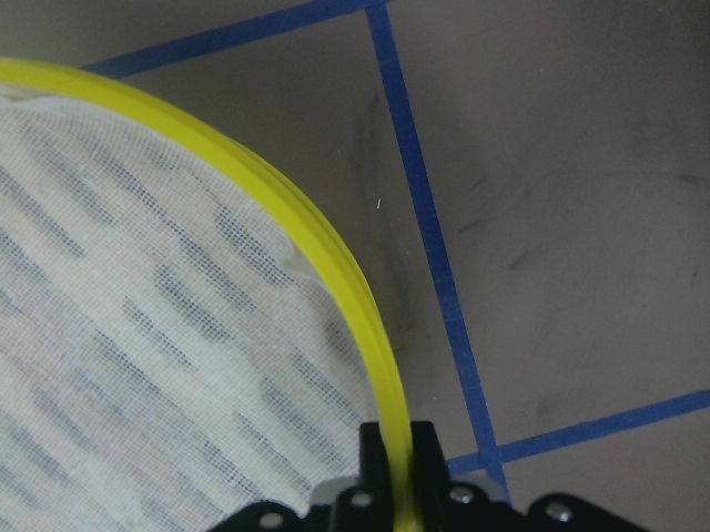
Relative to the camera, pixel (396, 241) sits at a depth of 25.4 cm.
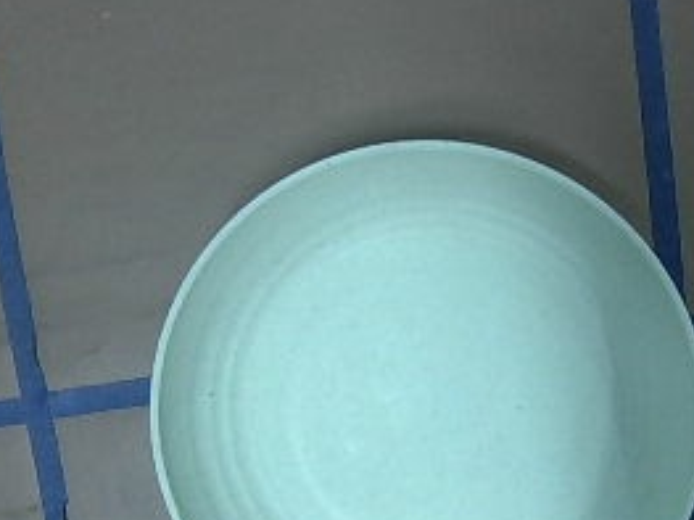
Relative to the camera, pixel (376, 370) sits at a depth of 45.9 cm.
